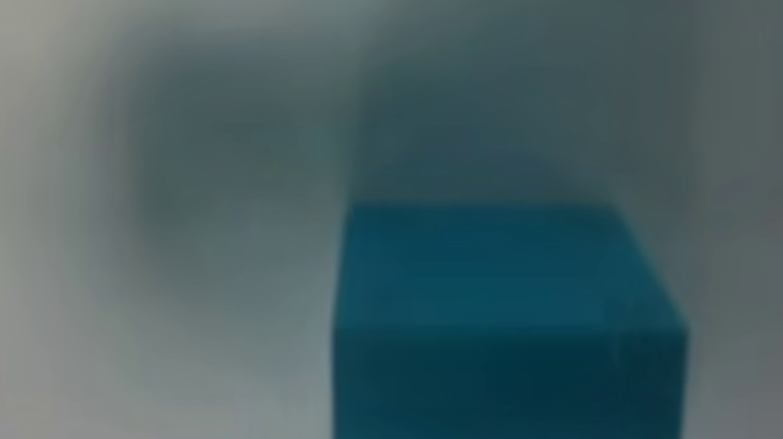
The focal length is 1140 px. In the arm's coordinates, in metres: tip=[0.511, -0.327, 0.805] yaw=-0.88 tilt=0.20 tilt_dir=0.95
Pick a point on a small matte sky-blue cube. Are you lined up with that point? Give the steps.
Small matte sky-blue cube: pixel (505, 383)
Where the gripper would land: (380, 374)
Error right in the image: about 0.014 m
Error up in the image: about -0.001 m
Image right, in the arm's axes = (cos(yaw), sin(yaw)) = (cos(-0.88), sin(-0.88)) = (0.637, -0.771)
Image up, in the arm's axes = (-sin(yaw), cos(yaw)) = (0.771, 0.637)
Move = error right * image right + error up * image up = 0.014 * (0.637, -0.771) + (-0.001) * (0.771, 0.637) = (0.008, -0.011) m
Target = tip + move = (0.511, -0.327) + (0.008, -0.011) = (0.519, -0.338) m
Distance to move = sqrt(0.008^2 + (-0.011)^2) = 0.014 m
Lined up (within 0.02 m)? 0.014 < 0.02, so yes
